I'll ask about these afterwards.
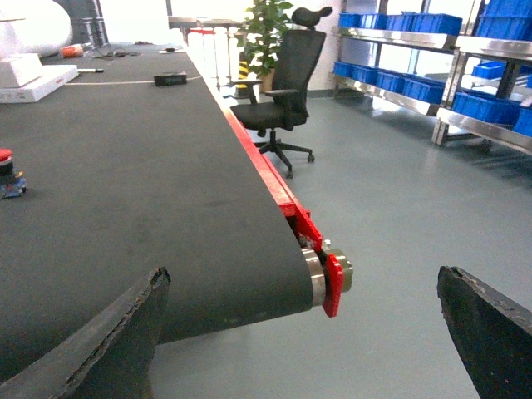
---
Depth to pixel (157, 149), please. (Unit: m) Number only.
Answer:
0.793
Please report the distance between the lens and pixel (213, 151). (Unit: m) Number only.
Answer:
0.787
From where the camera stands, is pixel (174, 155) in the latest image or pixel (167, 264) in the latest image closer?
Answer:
pixel (167, 264) in the latest image
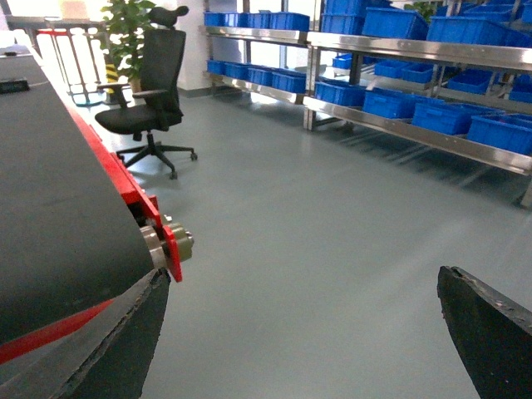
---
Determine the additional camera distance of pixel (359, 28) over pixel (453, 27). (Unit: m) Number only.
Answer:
0.495
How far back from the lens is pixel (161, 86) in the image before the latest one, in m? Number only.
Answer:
1.388
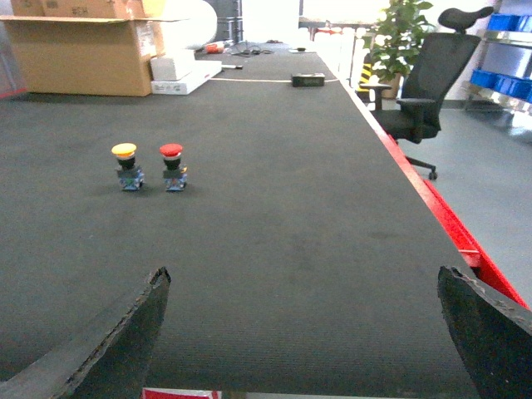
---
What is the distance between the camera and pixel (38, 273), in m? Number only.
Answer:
0.418
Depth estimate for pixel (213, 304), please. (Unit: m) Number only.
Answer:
0.380
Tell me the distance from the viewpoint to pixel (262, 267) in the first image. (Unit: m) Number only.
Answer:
0.447
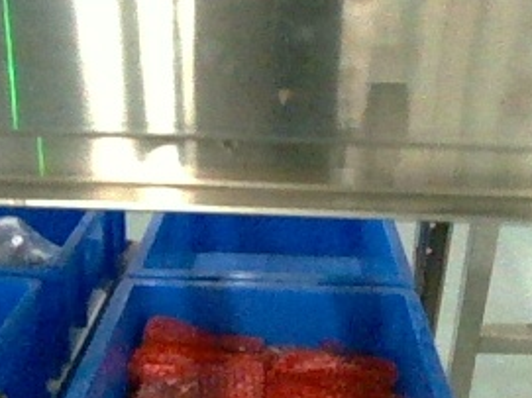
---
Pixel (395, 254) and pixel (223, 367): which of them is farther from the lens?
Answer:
pixel (395, 254)
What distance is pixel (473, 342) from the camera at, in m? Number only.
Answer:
1.281
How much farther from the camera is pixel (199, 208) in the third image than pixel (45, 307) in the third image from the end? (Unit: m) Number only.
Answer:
0.127
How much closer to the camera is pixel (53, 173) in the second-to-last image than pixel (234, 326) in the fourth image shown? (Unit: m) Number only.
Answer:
0.276
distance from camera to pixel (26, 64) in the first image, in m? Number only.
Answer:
1.200
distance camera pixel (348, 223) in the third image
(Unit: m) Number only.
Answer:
0.522
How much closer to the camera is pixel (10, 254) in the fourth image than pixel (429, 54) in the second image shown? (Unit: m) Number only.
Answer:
0.914
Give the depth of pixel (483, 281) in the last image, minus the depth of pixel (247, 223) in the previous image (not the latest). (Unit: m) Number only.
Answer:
0.697
